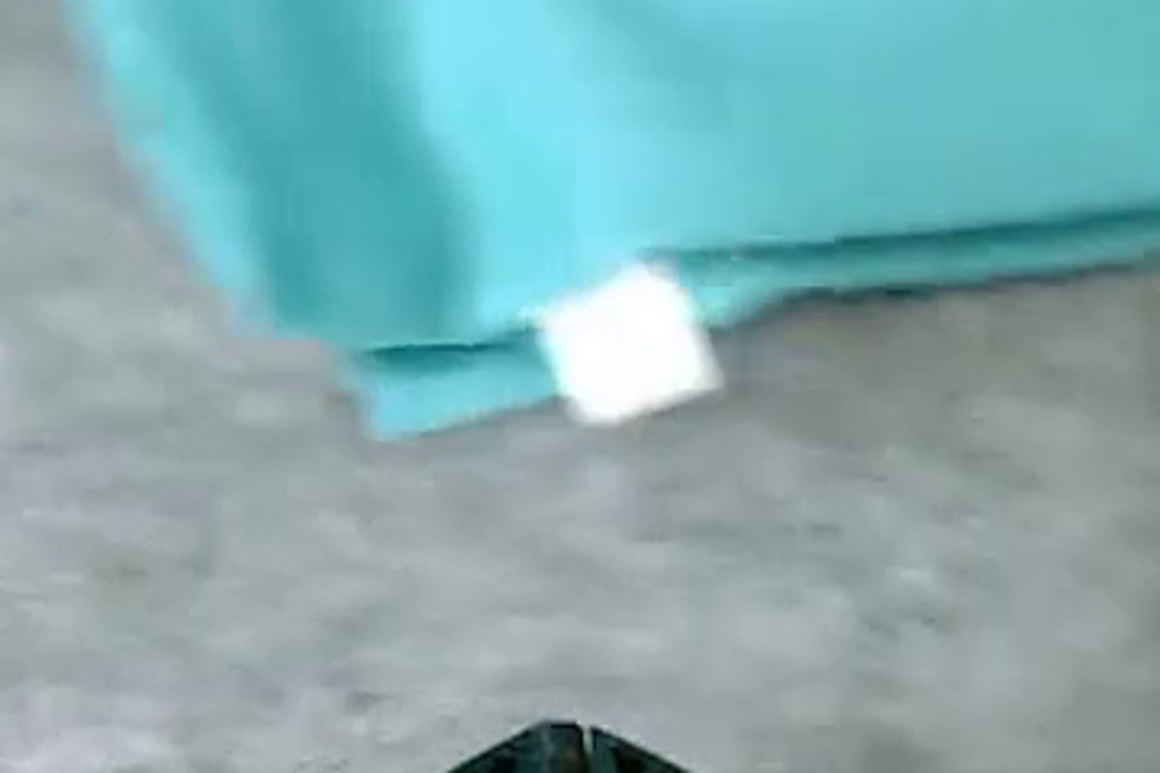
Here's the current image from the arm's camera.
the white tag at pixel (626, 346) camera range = 15.4 cm
